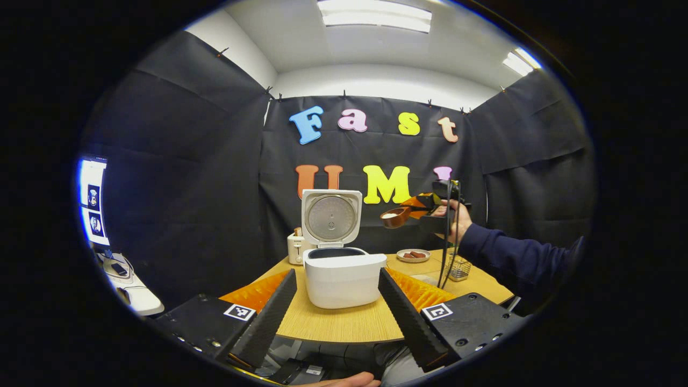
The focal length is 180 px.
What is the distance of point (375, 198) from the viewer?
1.15 m

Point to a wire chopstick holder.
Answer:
[459, 268]

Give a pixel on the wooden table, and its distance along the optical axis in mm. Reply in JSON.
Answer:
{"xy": [344, 322], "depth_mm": 321}

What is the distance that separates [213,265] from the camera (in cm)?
63.1

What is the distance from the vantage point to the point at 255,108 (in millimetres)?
942

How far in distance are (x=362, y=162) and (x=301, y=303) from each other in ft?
3.38

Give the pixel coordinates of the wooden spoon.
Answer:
(396, 217)

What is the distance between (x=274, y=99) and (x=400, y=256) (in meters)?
1.61

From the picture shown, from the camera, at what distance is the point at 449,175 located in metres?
1.13

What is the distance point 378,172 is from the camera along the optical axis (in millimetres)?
1174

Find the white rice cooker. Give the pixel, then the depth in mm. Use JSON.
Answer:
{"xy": [344, 279], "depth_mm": 379}

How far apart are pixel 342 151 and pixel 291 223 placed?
0.66m

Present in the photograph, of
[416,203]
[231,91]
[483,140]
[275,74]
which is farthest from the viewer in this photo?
[275,74]

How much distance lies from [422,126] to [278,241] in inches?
58.38

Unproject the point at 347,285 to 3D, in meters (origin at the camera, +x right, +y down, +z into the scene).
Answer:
(0.012, 0.255, 0.380)

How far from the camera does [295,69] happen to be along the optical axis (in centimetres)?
171.4

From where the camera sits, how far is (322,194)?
1.998 feet

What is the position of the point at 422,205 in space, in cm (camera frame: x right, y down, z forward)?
(19.8, 2.5, 39.1)

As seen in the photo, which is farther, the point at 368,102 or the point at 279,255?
the point at 368,102

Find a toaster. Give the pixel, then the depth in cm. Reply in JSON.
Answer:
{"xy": [296, 246], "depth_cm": 75.2}

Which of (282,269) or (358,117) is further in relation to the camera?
(358,117)

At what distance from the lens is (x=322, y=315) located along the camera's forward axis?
357mm
